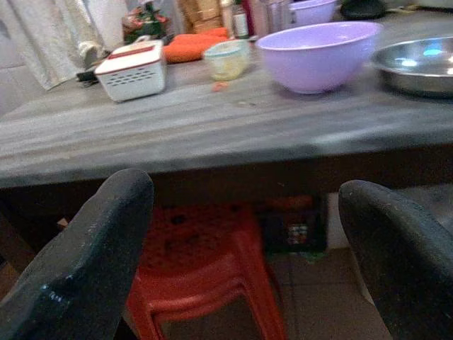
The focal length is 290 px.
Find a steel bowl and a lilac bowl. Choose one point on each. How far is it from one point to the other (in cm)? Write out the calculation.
Steel bowl: pixel (415, 66), depth ≈ 35.8 cm
Lilac bowl: pixel (313, 58), depth ≈ 31.0 cm
Offset in the image plane ≈ 14.2 cm
Depth offset = 35.8 − 31.0 = 4.8 cm
Straight-line distance = √(offset in the image plane² + depth offset²) = √(14.2² + 4.8²) = 15.0 cm
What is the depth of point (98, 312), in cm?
6.3
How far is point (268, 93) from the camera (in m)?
0.396
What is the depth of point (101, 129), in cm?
39.9
